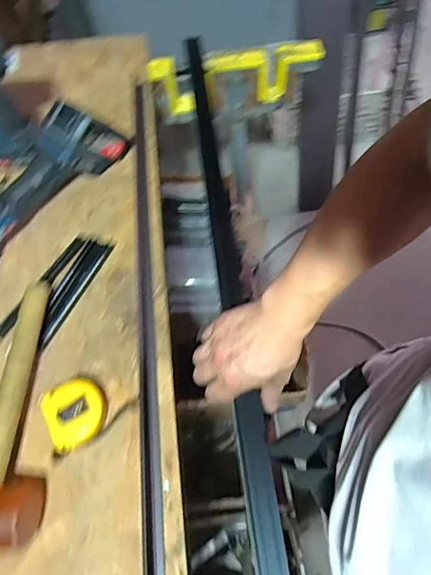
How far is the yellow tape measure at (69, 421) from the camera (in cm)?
52.0
